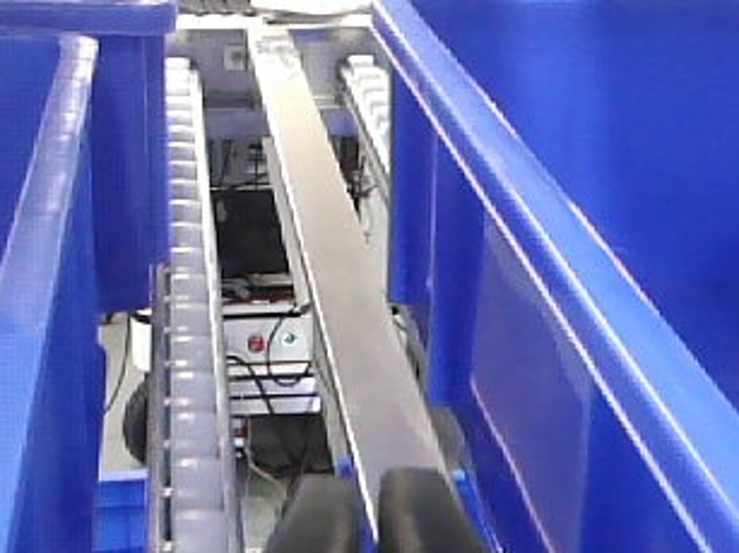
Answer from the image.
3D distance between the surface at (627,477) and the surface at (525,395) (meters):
0.119
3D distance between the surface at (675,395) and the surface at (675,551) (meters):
0.043
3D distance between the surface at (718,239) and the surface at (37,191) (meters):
0.419
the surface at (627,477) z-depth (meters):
0.301
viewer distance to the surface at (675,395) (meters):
0.254
